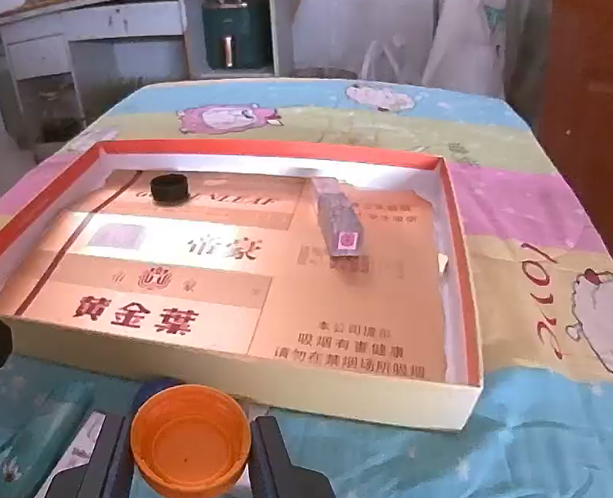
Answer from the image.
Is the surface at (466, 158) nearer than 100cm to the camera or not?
yes
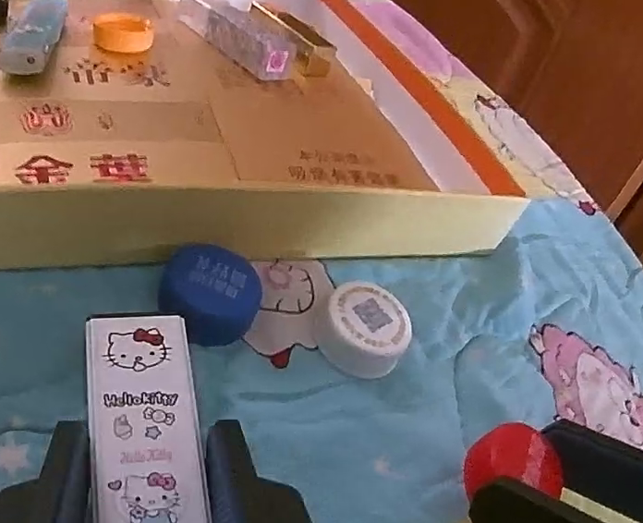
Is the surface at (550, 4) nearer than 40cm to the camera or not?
no
